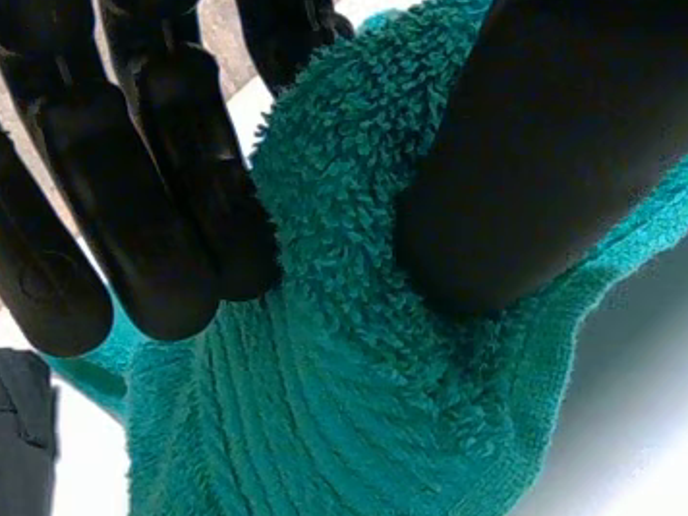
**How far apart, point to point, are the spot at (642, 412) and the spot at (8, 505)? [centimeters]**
The vector from the spot at (642, 412) to the spot at (8, 505) has a length of 21.1 centimeters.

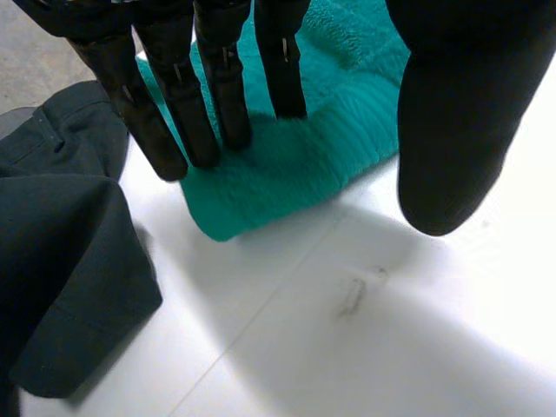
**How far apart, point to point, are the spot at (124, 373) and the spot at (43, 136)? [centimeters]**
The vector from the spot at (124, 373) to the spot at (43, 136) has a length of 25.8 centimeters.

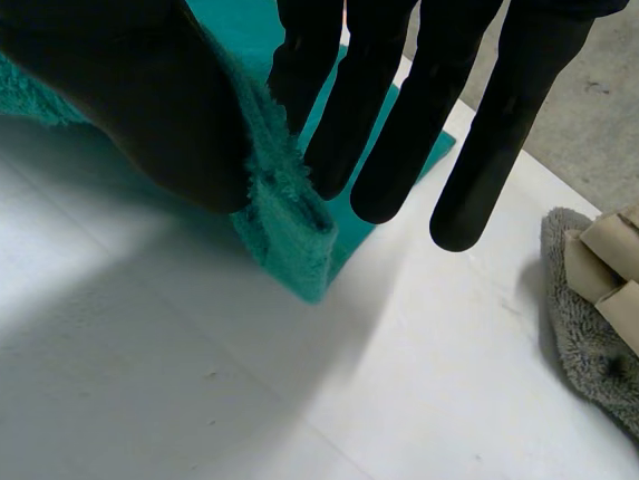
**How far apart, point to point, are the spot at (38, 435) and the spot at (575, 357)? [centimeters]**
The vector from the spot at (38, 435) to the spot at (575, 357) has a length of 23.7 centimeters.

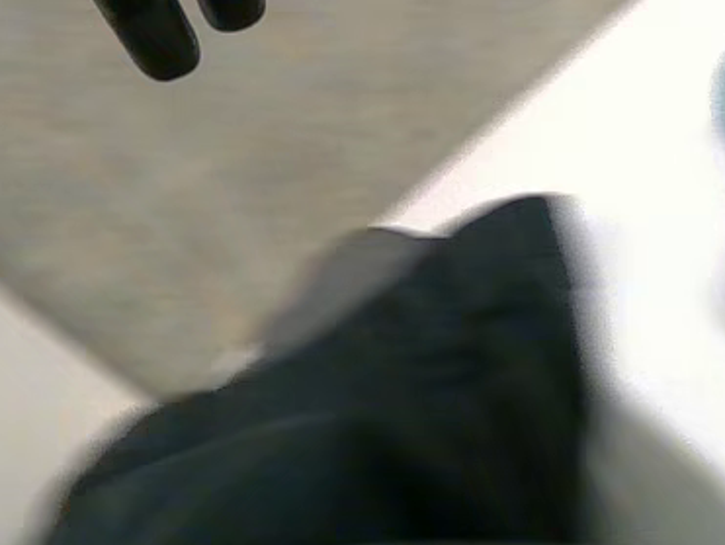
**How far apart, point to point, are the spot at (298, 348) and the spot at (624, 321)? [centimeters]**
The vector from the spot at (298, 348) to the spot at (624, 321) has a length of 15.0 centimeters.

